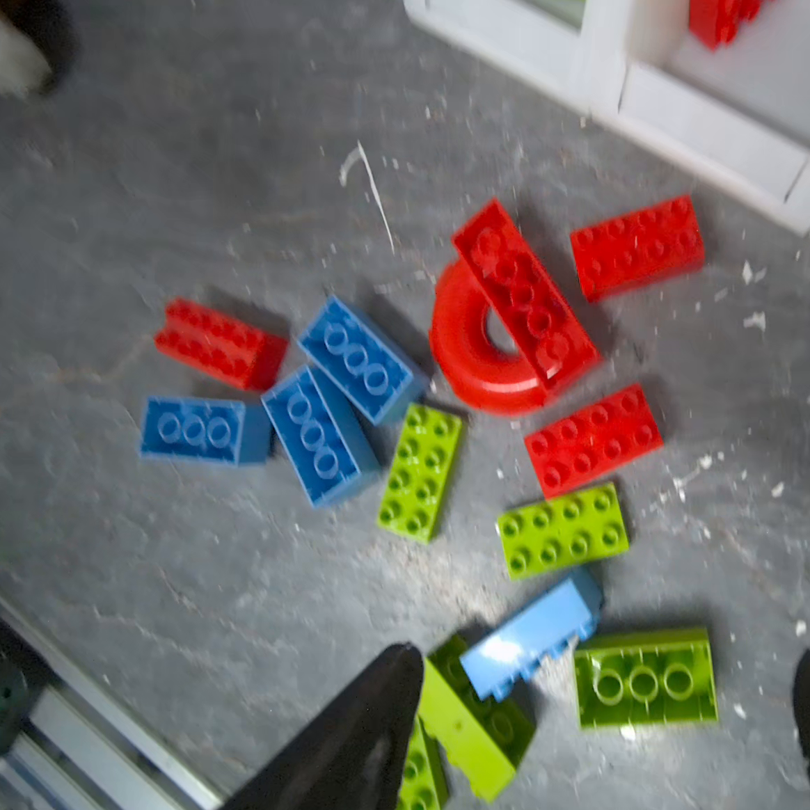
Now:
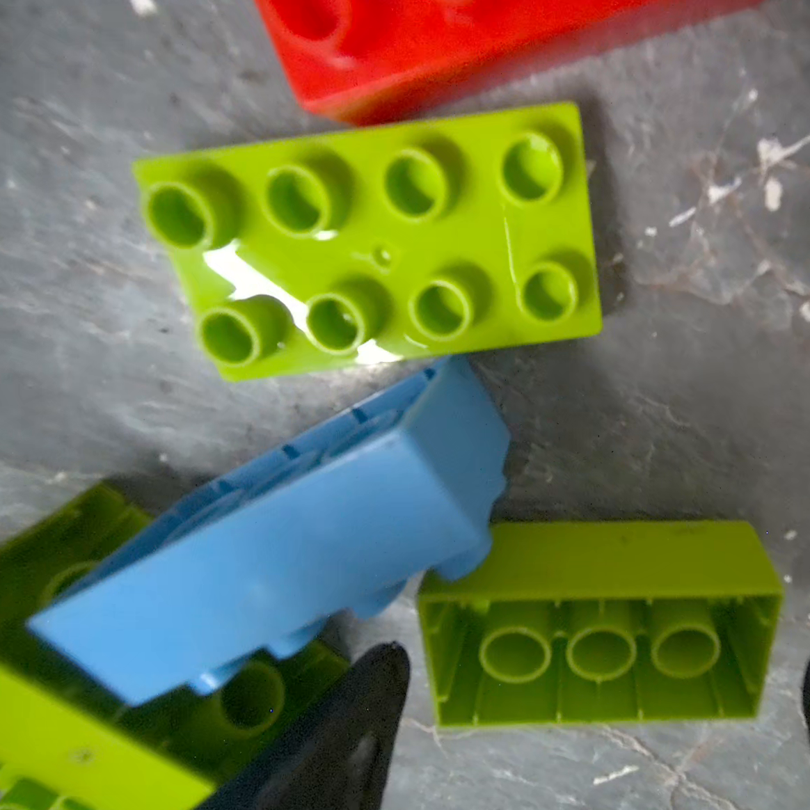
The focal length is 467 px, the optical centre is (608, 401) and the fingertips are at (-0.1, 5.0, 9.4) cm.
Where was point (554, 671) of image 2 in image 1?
[625, 696]
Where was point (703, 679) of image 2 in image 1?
[690, 698]
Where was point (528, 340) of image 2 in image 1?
[605, 554]
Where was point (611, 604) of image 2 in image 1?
[645, 656]
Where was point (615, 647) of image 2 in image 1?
[648, 681]
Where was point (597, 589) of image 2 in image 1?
[639, 647]
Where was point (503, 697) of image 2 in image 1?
[605, 712]
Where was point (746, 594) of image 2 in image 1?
[698, 646]
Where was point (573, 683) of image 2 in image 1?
[634, 703]
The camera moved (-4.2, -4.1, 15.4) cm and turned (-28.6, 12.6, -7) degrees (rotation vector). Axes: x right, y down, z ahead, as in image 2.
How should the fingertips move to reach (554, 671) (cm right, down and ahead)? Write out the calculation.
Match in image 1: (625, 696)
Lens distortion: small
Corrected for the turn = (625, 696) rotated by (28.6, -12.6, 7) degrees = (507, 428)
Disparity in y = 428 − 671 = -243 px
Pixels from centre = 428 − 401 = 27 px
Depth = (focal length × move down − pixels from centre × move ahead) ÷ disparity = (467 × (-4.1) − 27 × 15.4) ÷ (-243) = (-1914.7 − 415.8) ÷ (-243) = -2330.5 ÷ (-243) = 9.6 cm
Right of the camera ≈ -1.1 cm
Down from the camera ≈ 5.2 cm
From the fingertips = (right, down, depth) − fingertips = (-1.1, 5.2, 9.6) − (-0.1, 5.0, 9.4) = (-1.0, 0.2, 0.2) cm
Between the fingers? yes
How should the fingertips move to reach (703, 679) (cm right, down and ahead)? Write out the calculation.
Match in image 1: (690, 698)
Lens distortion: small
Corrected for the turn = (690, 698) rotated by (28.6, -12.6, 7) degrees = (562, 432)
Disparity in y = 432 − 679 = -247 px
Pixels from centre = 432 − 401 = 31 px
Depth = (focal length × move down − pixels from centre × move ahead) ÷ disparity = (467 × (-4.1) − 31 × 15.4) ÷ (-247) = (-1914.7 − 477.4) ÷ (-247) = -2392.1 ÷ (-247) = 9.7 cm
Right of the camera ≈ 2.0 cm
Down from the camera ≈ 5.4 cm
From the fingertips = (right, down, depth) − fingertips = (2.0, 5.4, 9.7) − (-0.1, 5.0, 9.4) = (2.1, 0.4, 0.3) cm
Between the fingers? maybe
